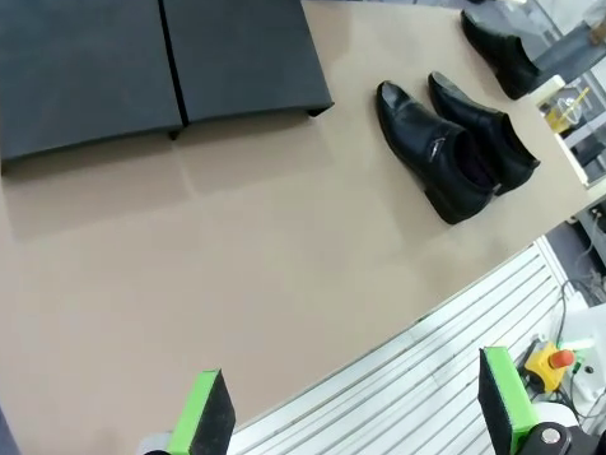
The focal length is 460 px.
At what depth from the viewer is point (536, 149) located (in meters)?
0.947

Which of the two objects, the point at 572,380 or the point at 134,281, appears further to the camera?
the point at 572,380

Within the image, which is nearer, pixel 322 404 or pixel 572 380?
pixel 322 404

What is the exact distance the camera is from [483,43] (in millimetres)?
994

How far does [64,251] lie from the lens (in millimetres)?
460

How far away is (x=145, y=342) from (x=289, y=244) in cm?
21.7

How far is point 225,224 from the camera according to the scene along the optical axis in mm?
557

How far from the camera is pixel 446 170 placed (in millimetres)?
670

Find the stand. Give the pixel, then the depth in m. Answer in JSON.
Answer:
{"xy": [148, 46], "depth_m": 0.508}

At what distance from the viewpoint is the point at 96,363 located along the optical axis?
429 mm

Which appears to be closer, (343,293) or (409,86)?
(343,293)

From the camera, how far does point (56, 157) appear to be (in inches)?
19.51

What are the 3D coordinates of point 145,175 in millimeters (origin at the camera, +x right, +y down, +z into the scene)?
(-191, -63, 539)

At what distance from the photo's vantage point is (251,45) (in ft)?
1.906

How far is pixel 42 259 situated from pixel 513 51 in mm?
1018

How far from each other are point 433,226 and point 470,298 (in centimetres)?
24.3

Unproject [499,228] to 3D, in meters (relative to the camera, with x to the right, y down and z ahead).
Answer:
(0.349, 0.001, 0.771)

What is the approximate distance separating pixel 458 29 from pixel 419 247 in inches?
26.09
